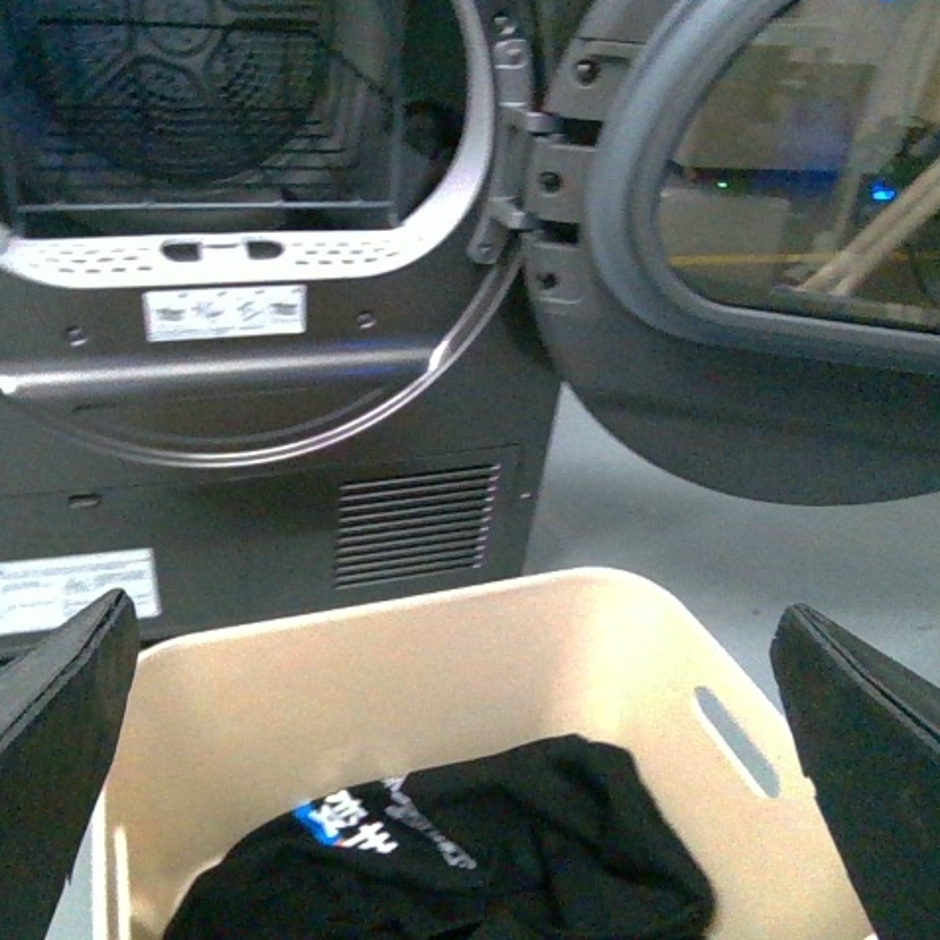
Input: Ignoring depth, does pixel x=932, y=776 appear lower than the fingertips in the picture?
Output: Yes.
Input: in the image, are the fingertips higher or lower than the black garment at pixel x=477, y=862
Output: The fingertips are higher in the image.
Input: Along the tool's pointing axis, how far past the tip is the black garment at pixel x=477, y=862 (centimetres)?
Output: About 20.8 cm along the axis.
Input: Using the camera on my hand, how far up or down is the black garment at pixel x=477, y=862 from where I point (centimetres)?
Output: About 36.0 cm down.
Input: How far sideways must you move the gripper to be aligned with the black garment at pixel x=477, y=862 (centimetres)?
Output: 4.9 cm right.
